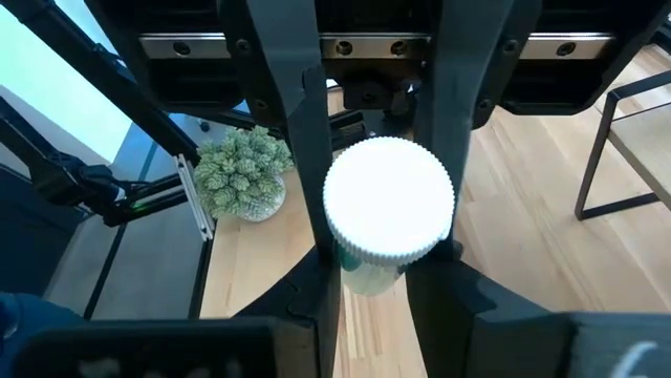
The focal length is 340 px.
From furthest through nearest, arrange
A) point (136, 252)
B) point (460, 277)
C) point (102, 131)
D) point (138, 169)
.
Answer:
point (102, 131)
point (138, 169)
point (136, 252)
point (460, 277)

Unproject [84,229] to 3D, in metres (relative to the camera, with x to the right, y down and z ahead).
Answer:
(-1.805, 0.279, 2.347)

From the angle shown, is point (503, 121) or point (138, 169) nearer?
point (503, 121)

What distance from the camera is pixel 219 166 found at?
18.72 inches

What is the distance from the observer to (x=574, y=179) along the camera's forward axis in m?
0.408

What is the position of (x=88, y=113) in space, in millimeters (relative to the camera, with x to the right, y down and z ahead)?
(-2018, -600, 2666)

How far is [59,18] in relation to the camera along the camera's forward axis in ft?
1.322

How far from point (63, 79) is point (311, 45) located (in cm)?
328.0

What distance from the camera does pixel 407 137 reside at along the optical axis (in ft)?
1.757

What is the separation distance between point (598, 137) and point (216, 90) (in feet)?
1.012

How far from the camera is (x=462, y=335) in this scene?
6.3 cm

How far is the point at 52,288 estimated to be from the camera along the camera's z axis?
6.846 feet

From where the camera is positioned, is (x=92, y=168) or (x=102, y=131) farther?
(x=102, y=131)

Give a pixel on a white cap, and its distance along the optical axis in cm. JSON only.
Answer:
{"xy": [388, 213], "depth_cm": 6.8}

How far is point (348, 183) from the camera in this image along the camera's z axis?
7.0cm

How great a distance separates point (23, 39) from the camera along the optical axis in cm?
229.3

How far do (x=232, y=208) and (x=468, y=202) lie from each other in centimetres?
32.6

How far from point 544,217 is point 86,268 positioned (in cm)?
253.0
